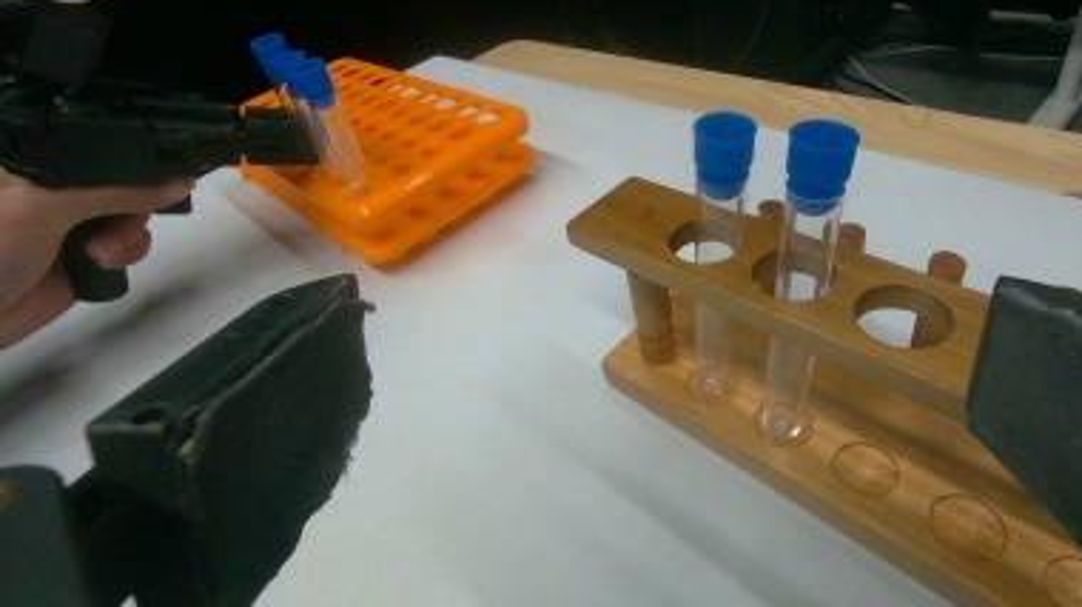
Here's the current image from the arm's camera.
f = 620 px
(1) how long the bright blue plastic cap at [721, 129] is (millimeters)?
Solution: 22 mm
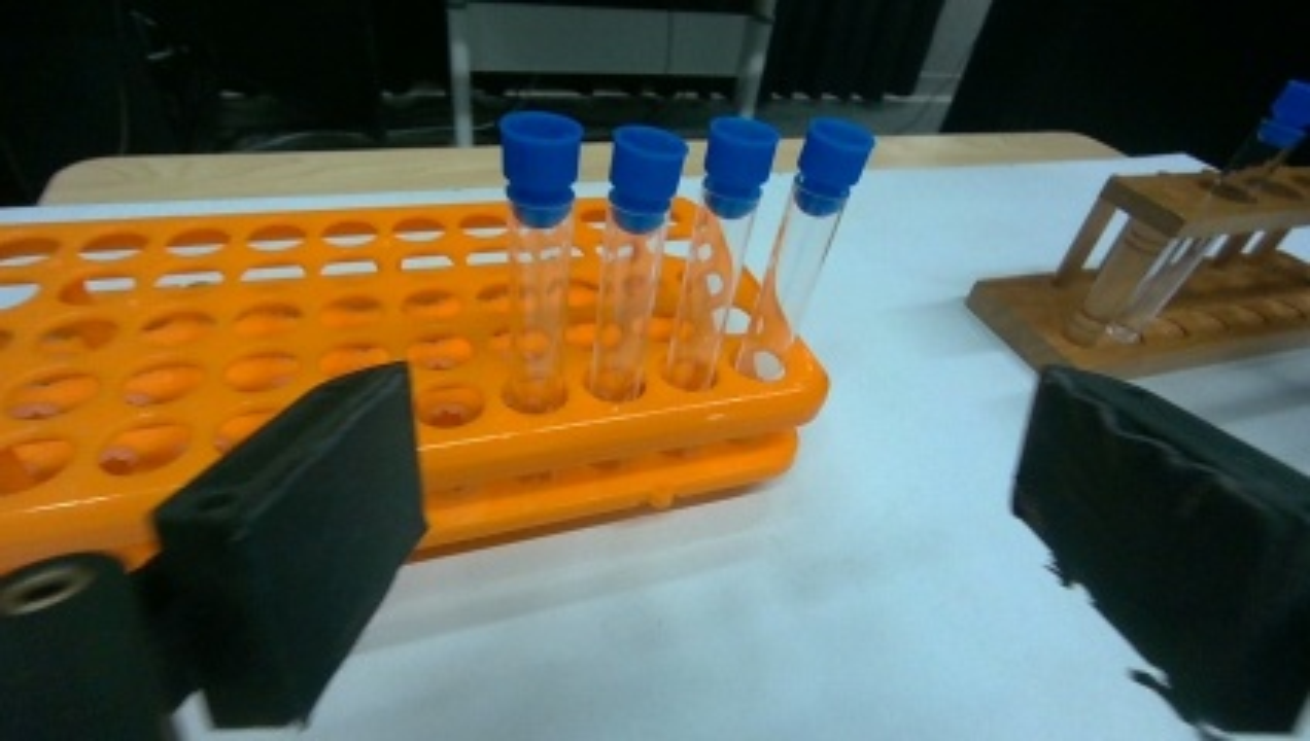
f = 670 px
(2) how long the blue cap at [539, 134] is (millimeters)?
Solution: 23 mm
